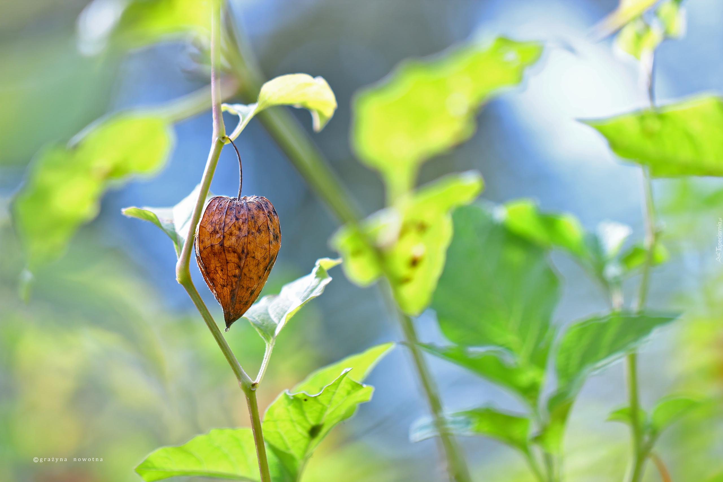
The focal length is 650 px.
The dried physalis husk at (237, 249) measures 0.030 metres across.
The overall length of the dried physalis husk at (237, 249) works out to 0.049 metres.
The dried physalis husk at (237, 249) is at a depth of 0.237 metres.
